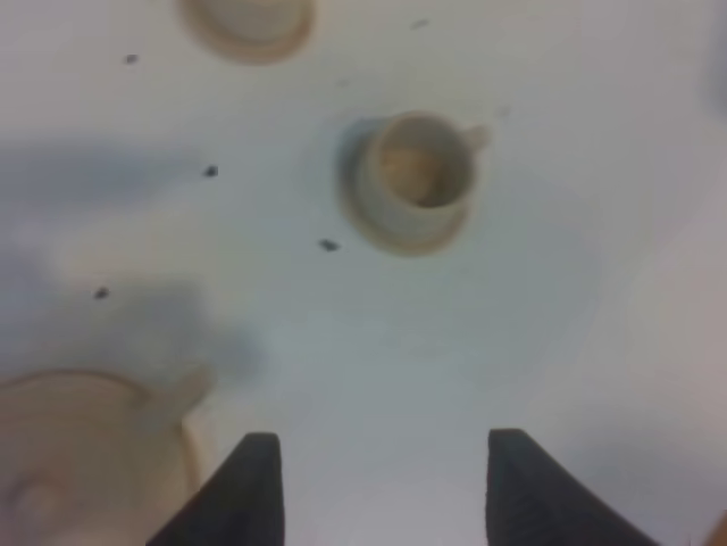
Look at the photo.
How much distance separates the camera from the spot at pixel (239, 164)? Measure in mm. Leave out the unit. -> 363
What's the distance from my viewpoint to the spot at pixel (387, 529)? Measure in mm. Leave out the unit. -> 328
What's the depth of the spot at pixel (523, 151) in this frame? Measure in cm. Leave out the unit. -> 41
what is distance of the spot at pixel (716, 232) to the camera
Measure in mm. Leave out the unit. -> 422
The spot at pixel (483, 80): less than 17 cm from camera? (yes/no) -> no
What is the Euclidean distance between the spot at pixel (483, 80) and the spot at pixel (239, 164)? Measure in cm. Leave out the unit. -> 16
